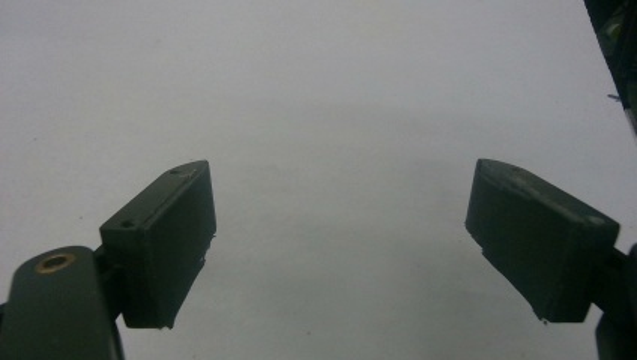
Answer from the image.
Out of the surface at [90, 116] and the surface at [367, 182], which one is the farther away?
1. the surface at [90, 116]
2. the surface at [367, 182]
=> 1
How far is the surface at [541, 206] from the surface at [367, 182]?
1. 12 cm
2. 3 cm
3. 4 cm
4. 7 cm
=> 4
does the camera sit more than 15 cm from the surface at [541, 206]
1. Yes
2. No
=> 2
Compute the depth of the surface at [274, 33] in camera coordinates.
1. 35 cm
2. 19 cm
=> 2
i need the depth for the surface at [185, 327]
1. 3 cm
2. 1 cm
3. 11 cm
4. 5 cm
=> 3
